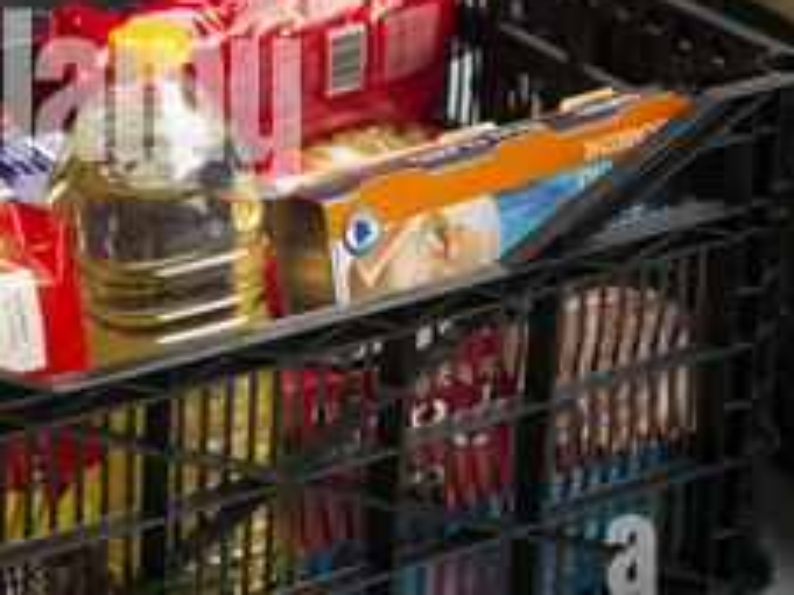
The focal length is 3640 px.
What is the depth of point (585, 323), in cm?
146.5
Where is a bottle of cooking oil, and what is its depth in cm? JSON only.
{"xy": [176, 274], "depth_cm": 143.7}
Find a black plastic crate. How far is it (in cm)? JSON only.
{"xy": [159, 435], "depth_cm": 135.4}
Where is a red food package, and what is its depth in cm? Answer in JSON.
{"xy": [292, 43], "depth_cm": 165.5}
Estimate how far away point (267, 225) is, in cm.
145.9
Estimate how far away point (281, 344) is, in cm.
136.2
